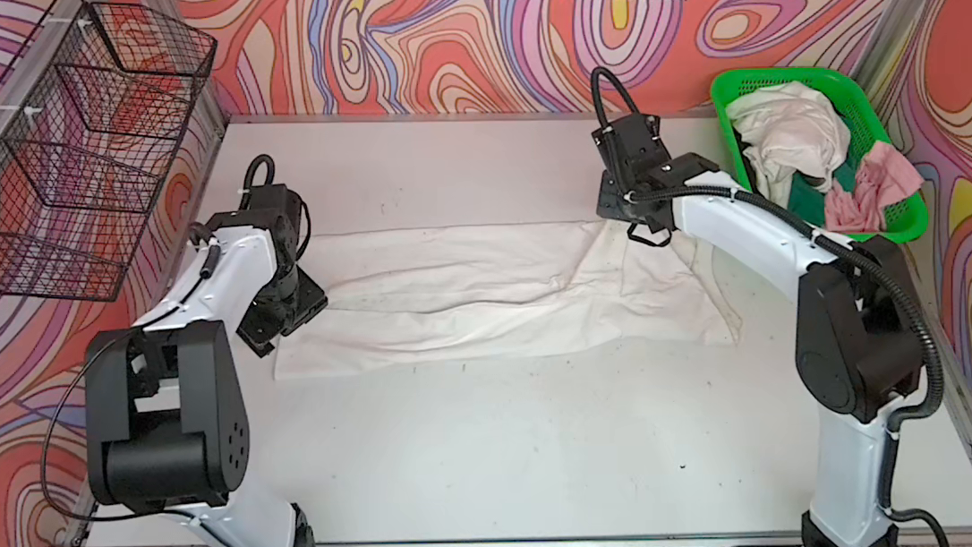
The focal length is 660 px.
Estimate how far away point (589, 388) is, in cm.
90.4
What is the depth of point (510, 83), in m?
1.241
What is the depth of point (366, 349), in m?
0.928
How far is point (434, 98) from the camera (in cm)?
125.2
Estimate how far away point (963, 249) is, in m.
0.962
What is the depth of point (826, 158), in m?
1.028
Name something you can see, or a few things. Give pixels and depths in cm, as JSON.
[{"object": "white cloth in basket", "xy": [782, 130], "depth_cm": 106.4}, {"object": "pink cloth in basket", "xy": [883, 176], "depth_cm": 103.8}]
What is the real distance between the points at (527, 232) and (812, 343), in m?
0.562
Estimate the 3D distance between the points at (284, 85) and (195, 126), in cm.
18.1
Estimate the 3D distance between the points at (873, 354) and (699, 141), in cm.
71.7
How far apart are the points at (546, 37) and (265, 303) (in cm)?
66.2
